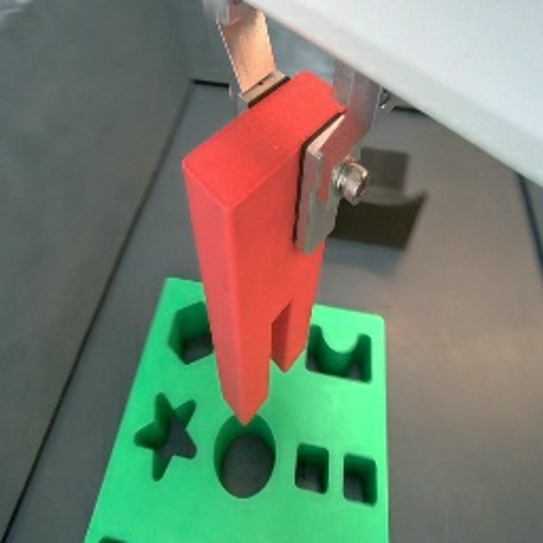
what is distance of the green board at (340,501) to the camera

The camera is 26 centimeters from the green board at (340,501).

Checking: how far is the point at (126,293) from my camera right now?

Approximately 41 centimeters.

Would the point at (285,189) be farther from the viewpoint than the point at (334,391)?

nope

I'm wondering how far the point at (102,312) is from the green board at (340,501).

Roughly 30 centimeters.

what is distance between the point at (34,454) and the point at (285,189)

About 34 centimeters.

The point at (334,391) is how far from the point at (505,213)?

About 34 centimeters, straight-line.

